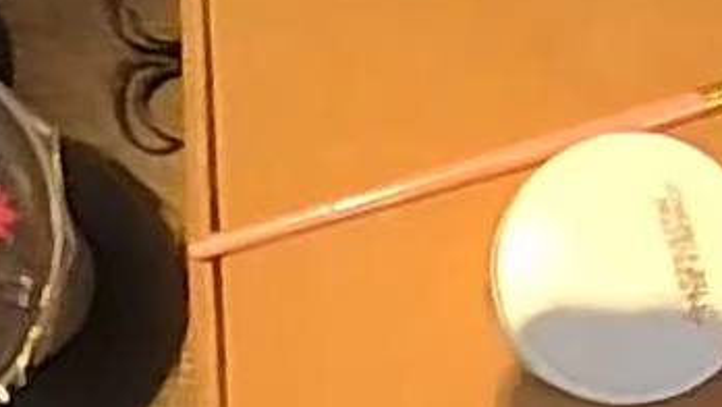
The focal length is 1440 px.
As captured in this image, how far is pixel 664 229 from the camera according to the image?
29.6 cm

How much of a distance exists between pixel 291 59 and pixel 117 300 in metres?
0.125

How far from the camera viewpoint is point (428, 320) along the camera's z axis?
14.01 inches

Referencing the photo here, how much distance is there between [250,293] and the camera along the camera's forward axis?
14.21 inches

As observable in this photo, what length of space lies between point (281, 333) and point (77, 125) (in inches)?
5.04

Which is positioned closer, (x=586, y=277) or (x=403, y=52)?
(x=586, y=277)

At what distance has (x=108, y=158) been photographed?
1.492 ft

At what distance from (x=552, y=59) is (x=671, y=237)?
0.075 metres

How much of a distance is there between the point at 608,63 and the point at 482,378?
0.084 meters

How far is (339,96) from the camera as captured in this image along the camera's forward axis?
360 mm

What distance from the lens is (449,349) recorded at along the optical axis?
0.354 m

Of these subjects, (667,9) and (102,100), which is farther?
(102,100)

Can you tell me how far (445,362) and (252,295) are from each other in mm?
50

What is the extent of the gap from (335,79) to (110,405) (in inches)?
5.62

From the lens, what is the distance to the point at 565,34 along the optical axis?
1.167 ft

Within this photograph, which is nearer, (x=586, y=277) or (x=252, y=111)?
(x=586, y=277)

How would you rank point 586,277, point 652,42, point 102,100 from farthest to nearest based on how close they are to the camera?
point 102,100 → point 652,42 → point 586,277

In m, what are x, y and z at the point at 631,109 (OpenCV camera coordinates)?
(0.067, -0.023, 0.354)

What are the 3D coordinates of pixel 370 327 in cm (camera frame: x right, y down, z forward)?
(0.3, 3.0, 35.8)

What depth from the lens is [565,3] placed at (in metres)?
0.356

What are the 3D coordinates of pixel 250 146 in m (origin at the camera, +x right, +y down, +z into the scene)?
(-0.027, -0.014, 0.363)

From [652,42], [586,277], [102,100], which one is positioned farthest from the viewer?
[102,100]

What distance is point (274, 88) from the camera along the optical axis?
362 mm
